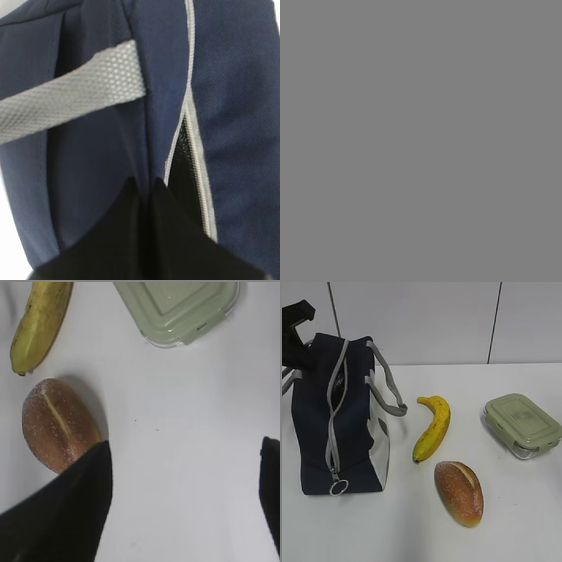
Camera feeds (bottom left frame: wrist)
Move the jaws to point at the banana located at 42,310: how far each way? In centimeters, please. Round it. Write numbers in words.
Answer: left: sixteen centimetres; up: one centimetre
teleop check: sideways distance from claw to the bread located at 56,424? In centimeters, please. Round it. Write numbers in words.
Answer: left: thirteen centimetres
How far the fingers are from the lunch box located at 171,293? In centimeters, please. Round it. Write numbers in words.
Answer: twenty-one centimetres
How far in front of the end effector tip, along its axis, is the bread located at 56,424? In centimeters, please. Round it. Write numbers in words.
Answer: nineteen centimetres
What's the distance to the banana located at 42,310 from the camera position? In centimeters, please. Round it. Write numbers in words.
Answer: thirty-seven centimetres
